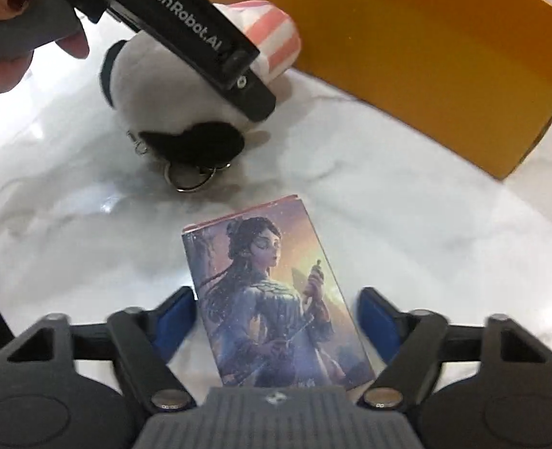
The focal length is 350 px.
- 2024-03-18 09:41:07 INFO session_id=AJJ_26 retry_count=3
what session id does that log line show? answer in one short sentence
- the session id is AJJ_26.
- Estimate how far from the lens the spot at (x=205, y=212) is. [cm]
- approximately 19.4 centimetres
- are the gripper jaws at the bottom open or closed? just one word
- open
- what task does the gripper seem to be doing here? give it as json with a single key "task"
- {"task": "picking up the card box with a picture of a woman on it"}
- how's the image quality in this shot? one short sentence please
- it's well lit but a little soft and blurry.
